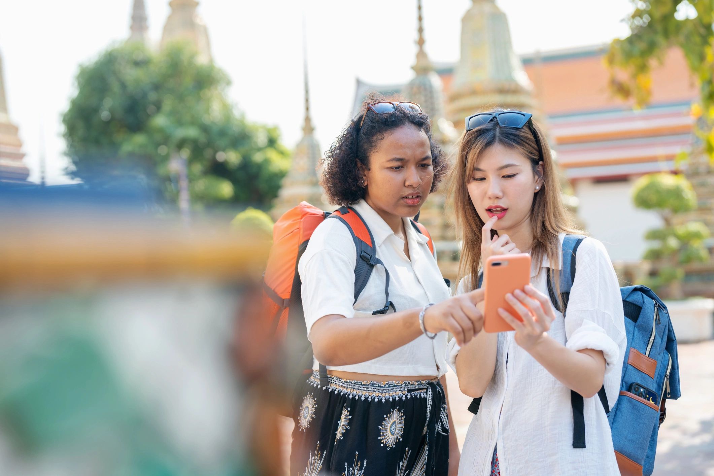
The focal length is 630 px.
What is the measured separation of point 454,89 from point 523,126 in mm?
10070

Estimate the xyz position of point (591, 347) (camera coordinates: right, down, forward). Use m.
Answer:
(0.50, 0.24, 1.35)

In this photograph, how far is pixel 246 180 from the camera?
22750 millimetres

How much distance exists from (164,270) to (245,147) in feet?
66.6

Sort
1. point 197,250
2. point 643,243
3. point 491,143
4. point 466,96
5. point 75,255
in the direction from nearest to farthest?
point 75,255
point 197,250
point 491,143
point 466,96
point 643,243

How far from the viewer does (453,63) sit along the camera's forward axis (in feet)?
76.8

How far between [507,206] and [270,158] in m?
21.5

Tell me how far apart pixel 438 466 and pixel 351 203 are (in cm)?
78

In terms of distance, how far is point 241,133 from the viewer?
69.1 feet

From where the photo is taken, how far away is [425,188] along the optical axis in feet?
5.72

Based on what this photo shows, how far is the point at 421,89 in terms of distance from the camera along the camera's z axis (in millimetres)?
9383

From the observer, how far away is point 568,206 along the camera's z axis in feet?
31.9

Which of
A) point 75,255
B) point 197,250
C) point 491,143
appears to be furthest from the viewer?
point 491,143

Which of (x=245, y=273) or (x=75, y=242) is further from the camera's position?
(x=245, y=273)

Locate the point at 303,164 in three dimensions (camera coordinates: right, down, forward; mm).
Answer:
(-1110, -1518, 13023)

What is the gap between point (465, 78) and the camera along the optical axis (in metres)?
11.1

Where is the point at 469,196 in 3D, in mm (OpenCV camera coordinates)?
(303, -112, 1688)

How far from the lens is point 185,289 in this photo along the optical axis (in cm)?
121

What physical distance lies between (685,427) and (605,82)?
19198 mm

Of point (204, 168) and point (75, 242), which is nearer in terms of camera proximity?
point (75, 242)

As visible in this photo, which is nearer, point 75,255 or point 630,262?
point 75,255

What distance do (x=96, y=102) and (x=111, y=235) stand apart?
2189cm

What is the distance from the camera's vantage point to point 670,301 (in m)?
10.4
